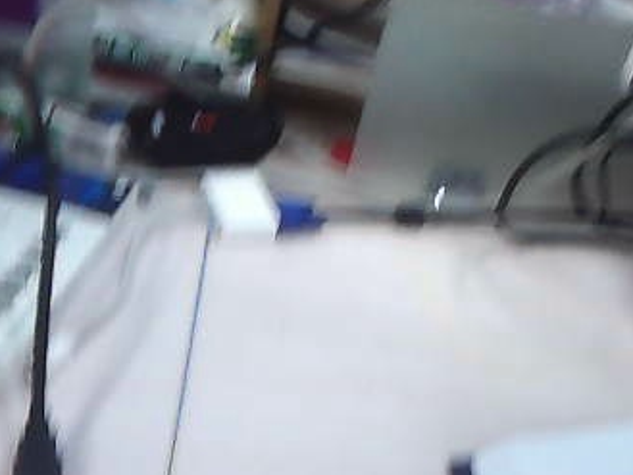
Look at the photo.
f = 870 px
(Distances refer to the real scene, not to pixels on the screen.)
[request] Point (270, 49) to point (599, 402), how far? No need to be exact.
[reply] Estimated: 0.36 m.
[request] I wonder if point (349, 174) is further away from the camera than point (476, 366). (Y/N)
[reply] Y
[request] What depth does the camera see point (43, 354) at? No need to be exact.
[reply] Around 0.40 m.
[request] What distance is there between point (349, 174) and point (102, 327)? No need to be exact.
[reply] About 0.26 m apart.
